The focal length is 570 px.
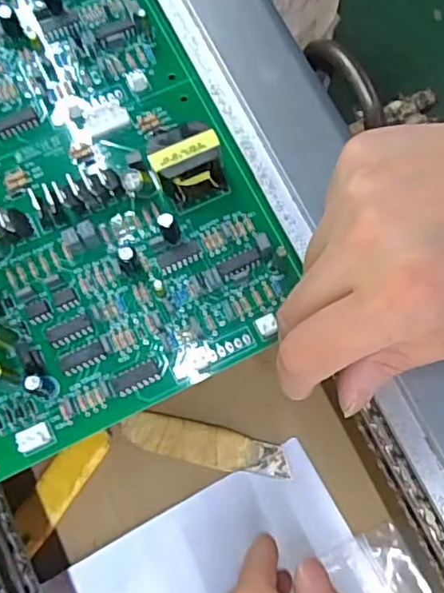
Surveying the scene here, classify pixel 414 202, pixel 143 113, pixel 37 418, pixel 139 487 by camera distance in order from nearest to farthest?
pixel 414 202 < pixel 37 418 < pixel 143 113 < pixel 139 487

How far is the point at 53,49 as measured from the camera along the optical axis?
0.285 m

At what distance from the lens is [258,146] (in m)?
0.259

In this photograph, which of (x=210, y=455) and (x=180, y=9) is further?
(x=210, y=455)

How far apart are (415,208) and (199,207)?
109mm

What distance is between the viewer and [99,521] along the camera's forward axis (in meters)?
0.312

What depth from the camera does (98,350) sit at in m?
0.239

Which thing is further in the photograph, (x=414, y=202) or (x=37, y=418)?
(x=37, y=418)

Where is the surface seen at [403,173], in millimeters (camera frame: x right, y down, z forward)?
(60, -39, 184)

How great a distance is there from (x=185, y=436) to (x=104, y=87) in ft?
0.599

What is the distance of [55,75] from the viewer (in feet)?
0.923

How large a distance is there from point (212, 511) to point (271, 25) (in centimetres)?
24.8

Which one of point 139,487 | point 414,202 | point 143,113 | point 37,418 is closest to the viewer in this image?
point 414,202

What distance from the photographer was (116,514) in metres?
0.313

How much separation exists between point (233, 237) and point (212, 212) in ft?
0.051

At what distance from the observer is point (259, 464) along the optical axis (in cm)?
31.6

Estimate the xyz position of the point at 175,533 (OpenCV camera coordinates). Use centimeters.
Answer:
(-2.4, 13.1, 30.8)

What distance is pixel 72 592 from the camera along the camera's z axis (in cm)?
29.9

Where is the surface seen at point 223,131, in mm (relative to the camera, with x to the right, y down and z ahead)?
(3, -73, 267)

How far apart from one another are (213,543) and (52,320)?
0.153 m

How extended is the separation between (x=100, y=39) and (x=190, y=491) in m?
0.233

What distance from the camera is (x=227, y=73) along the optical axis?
26.9cm
